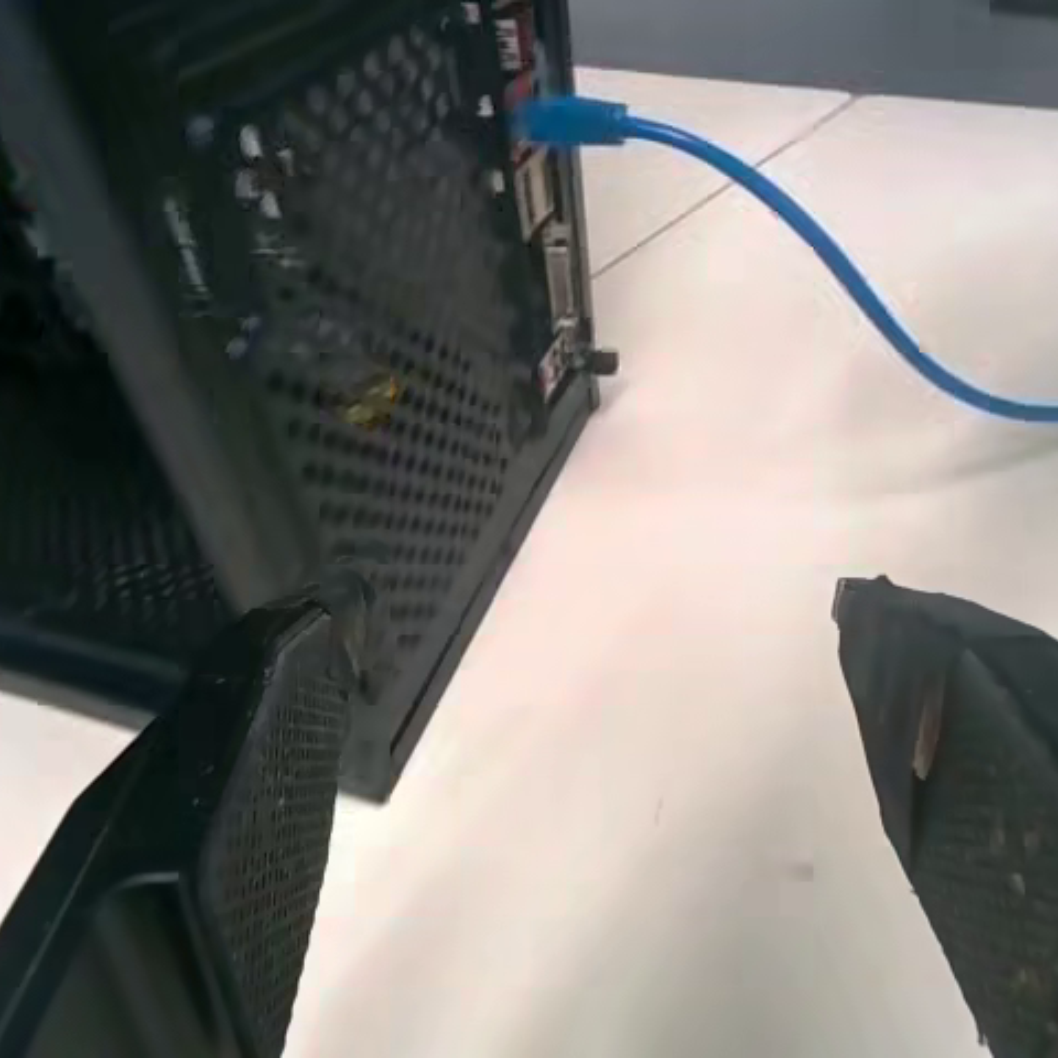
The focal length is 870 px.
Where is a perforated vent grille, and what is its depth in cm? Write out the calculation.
Location: (270, 843)
Edges: (236, 993), (312, 632)
Apparent size = √((312 - 236)² + (993 - 632)²) = 369 px
Actual size ≈ 3.2 cm
Depth = focal length · actual size / apparent size = 870 · 3.2 / 369 = 7.5 cm
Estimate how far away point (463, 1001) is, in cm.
18.7
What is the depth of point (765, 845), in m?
0.205
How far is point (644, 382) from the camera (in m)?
0.357
